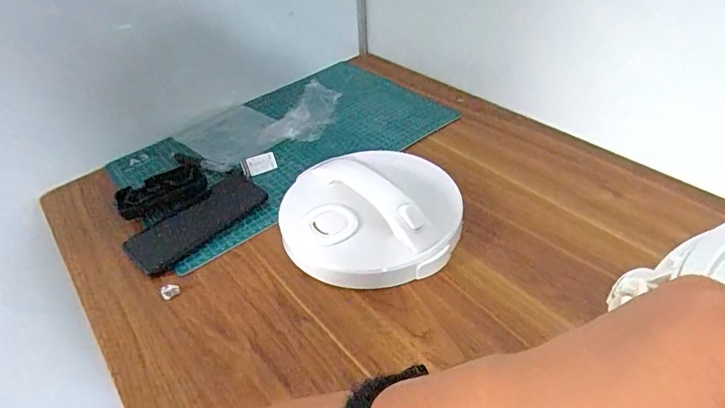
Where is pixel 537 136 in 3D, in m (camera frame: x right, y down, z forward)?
(0.235, -0.091, 0.641)

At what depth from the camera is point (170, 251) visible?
1.807 ft

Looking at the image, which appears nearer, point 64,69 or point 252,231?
point 252,231

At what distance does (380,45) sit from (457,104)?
43.4cm

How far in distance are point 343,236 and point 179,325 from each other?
0.183m

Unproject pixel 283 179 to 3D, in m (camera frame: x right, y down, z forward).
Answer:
(-0.104, -0.032, 0.626)

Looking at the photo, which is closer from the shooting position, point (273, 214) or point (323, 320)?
point (323, 320)

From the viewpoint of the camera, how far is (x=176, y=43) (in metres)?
0.689

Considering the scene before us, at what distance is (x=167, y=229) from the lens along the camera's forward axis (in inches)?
22.66

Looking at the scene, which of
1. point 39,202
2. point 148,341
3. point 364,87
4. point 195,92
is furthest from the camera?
point 195,92

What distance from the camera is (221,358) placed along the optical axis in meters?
0.434

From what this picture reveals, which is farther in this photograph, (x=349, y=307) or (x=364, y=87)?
(x=364, y=87)

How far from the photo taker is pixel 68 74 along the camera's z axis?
81.4cm

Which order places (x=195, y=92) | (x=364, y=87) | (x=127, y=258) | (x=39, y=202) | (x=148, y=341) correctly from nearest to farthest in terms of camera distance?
(x=148, y=341) → (x=127, y=258) → (x=39, y=202) → (x=364, y=87) → (x=195, y=92)

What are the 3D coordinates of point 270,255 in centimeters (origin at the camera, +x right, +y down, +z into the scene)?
(-10.0, 5.6, 52.1)

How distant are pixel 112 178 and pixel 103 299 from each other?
229 mm

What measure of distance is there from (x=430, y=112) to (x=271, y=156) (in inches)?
9.47

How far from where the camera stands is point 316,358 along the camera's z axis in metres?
0.428

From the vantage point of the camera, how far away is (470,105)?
27.56 inches

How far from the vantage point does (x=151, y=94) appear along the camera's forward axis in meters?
0.941

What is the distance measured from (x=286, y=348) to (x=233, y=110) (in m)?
0.461

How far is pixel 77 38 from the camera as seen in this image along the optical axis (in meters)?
0.721

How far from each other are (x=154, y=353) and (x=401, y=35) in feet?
2.857
